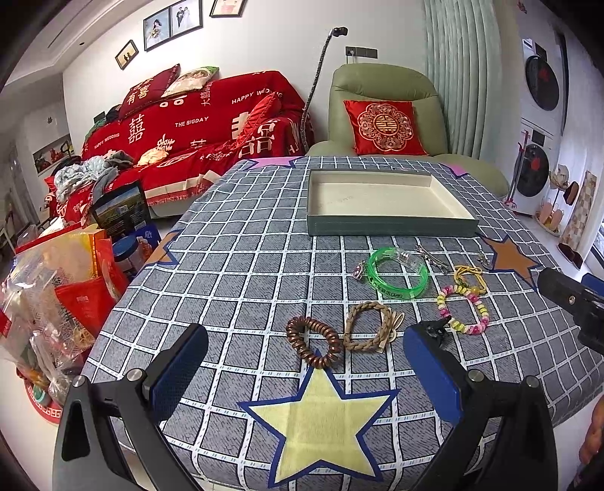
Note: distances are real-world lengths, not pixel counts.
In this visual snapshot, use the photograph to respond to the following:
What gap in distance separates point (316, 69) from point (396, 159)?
53.68 inches

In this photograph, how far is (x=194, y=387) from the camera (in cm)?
17.4

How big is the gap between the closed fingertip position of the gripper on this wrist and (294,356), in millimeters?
89

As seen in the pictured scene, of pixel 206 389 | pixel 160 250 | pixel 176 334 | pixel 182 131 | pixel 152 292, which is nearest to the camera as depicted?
pixel 206 389

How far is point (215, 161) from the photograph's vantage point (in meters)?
1.090

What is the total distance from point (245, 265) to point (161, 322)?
133 millimetres

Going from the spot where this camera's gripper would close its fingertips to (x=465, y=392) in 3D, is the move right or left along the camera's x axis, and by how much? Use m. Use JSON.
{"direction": "right", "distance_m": 0.053}

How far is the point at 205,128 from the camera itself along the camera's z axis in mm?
1453

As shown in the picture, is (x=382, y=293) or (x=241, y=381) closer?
(x=241, y=381)

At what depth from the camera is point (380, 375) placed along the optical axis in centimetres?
17.9

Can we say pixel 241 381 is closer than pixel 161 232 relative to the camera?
Yes

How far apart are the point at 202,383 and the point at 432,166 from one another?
0.786m

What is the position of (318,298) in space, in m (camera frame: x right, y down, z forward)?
(0.015, 0.044, 0.254)

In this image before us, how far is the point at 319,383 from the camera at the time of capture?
0.588 feet

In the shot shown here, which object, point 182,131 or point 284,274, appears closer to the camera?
point 284,274

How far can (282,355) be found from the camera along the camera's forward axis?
0.202m

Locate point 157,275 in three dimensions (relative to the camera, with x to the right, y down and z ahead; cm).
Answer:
(-21.4, 2.4, 29.2)

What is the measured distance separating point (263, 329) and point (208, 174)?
1110mm

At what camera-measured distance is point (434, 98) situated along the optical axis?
110.0 cm

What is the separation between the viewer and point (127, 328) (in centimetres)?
21.7

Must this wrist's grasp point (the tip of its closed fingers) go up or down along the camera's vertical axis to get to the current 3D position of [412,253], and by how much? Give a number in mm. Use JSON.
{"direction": "up", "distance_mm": 41}

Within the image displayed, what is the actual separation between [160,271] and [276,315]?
0.198 m

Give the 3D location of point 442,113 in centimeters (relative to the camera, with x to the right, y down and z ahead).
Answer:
(93.7, -99.0, 115.1)

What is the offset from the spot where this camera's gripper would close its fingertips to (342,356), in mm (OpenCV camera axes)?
(35, 55, 67)

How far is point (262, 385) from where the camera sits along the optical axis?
180 mm

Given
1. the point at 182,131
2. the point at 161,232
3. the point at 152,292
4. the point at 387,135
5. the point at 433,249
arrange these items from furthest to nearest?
the point at 182,131, the point at 161,232, the point at 387,135, the point at 433,249, the point at 152,292

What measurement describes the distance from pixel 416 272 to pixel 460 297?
0.068 metres
